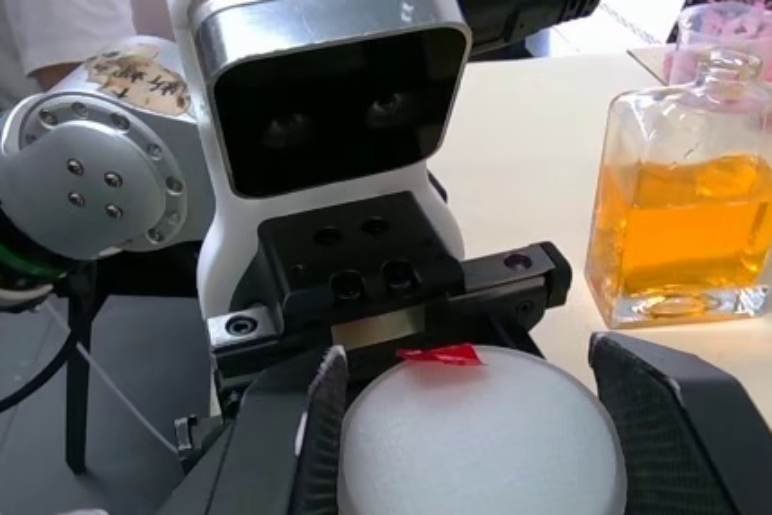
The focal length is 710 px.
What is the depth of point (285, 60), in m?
0.10
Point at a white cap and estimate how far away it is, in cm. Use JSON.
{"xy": [484, 479], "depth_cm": 8.6}
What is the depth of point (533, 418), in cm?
9.3
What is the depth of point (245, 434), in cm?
7.2
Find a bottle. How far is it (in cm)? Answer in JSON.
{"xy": [709, 159], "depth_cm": 35.1}
